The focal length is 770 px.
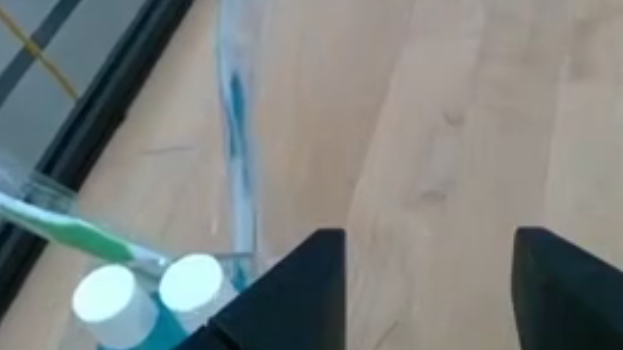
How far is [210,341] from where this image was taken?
0.073 meters

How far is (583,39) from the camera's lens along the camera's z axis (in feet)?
1.381

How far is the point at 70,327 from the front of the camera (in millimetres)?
380

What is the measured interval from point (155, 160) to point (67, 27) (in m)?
1.732

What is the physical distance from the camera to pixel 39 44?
200.3 centimetres

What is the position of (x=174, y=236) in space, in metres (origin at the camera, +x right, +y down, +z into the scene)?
(-0.069, 0.031, 0.400)

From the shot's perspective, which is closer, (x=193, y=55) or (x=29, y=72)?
(x=193, y=55)

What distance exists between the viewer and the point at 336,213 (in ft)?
1.266

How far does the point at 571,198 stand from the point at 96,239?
0.212m

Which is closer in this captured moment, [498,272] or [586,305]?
[586,305]

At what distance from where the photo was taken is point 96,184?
43.8 cm

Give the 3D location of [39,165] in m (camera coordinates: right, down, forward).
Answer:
(-0.148, -0.006, 0.429)

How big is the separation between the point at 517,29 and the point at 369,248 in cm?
16.6

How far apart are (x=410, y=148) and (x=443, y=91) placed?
4.4 centimetres

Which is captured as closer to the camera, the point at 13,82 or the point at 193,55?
the point at 193,55

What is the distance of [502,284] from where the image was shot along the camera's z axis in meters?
0.338

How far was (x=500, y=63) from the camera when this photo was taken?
0.424 meters
